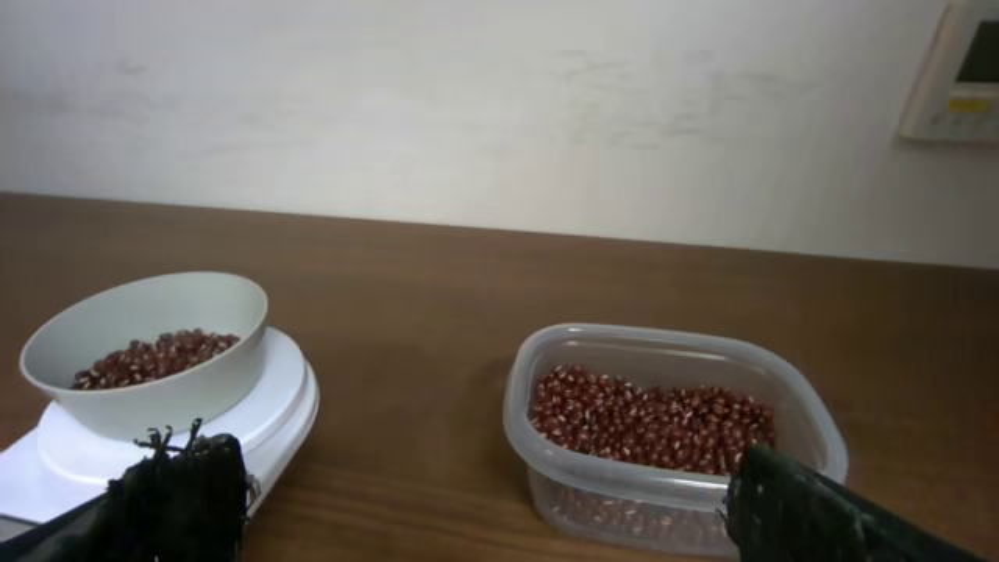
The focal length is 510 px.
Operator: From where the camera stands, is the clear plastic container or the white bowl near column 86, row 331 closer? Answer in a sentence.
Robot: That would be the clear plastic container.
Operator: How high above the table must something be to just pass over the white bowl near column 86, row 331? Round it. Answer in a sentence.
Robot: It reaches 8 centimetres.
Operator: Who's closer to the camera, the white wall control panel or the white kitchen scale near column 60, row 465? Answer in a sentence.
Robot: It's the white kitchen scale.
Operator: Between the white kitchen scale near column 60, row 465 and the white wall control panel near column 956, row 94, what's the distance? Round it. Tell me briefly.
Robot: Around 76 centimetres.
